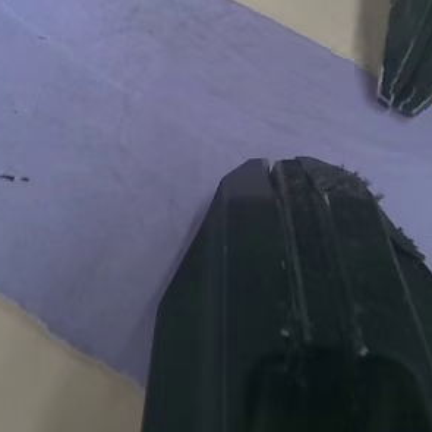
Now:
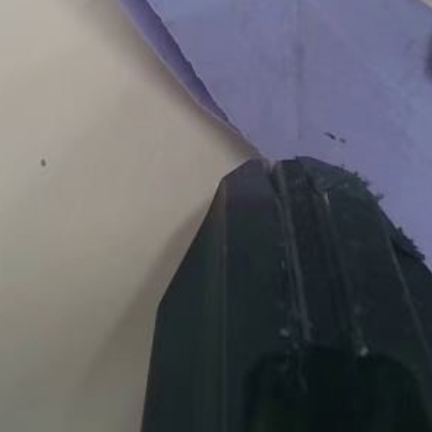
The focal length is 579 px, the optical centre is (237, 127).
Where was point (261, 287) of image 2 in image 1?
on the gripper
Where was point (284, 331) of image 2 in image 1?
on the gripper
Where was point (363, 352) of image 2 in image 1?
on the gripper
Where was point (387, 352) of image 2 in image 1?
on the gripper
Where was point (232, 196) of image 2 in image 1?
on the gripper
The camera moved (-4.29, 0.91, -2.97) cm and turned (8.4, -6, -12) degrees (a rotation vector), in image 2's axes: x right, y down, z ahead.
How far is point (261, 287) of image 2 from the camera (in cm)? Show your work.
Match in image 1: it moves with the camera, so can't triangulate
Estimated depth ≈ 6.0 cm
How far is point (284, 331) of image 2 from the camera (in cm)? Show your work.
Match in image 1: it moves with the camera, so can't triangulate
Estimated depth ≈ 5.6 cm
